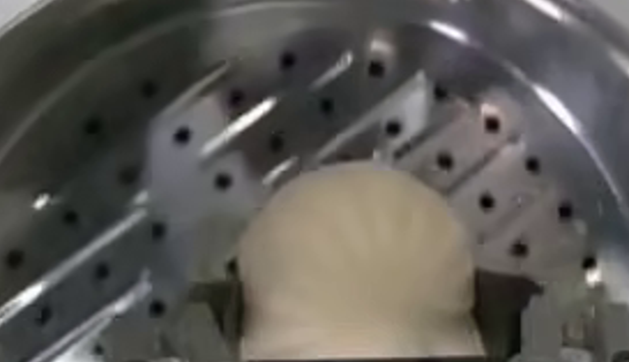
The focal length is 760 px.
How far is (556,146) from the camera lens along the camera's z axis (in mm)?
304

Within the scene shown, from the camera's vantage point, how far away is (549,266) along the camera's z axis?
1.010 ft

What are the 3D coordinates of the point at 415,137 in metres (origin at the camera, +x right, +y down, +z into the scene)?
(0.041, -0.018, 0.305)

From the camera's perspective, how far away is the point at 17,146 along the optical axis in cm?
27.9

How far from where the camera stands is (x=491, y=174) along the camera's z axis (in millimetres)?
306

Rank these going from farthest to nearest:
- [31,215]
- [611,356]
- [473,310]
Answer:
[31,215], [473,310], [611,356]

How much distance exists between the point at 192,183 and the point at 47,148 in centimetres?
5.4

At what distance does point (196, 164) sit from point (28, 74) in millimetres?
71

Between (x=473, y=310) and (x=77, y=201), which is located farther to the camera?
(x=77, y=201)

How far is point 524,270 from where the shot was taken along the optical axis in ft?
1.007

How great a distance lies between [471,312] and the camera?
225 mm

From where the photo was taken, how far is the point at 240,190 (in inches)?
11.62

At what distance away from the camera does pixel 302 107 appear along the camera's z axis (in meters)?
0.300

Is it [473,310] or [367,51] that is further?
[367,51]

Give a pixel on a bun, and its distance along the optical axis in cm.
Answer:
(358, 261), 22.2 cm

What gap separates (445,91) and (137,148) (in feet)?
0.405

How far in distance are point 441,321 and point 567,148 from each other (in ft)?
0.385

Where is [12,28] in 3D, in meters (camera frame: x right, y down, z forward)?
(-0.087, -0.044, 0.219)
